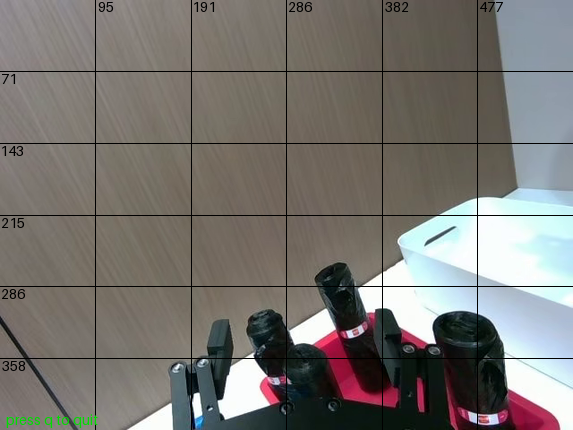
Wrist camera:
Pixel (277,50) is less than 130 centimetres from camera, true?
Yes.
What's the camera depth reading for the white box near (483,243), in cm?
60.6 centimetres.
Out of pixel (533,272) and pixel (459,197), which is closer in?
Pixel (533,272).
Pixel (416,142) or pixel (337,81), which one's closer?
Pixel (337,81).
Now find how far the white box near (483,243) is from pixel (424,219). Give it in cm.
14.1 centimetres.
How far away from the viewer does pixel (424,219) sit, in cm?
73.0 centimetres.
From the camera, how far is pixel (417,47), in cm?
66.6 centimetres.
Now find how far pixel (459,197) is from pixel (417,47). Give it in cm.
32.7 centimetres.
